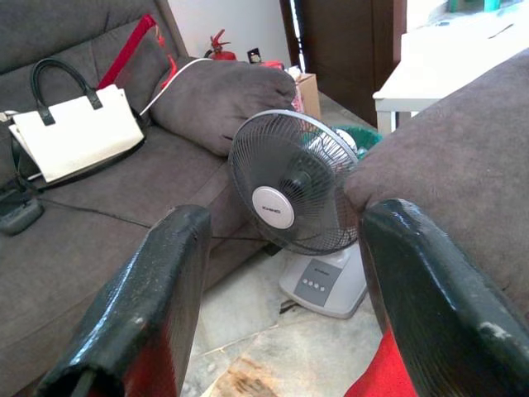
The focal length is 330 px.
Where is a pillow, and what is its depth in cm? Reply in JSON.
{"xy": [210, 99], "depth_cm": 85.0}
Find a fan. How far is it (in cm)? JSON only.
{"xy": [291, 165], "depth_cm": 64.1}
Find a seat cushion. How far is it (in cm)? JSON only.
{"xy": [456, 160], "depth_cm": 40.8}
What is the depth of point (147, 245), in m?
0.07
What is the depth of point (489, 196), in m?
0.38
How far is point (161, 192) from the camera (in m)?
0.79
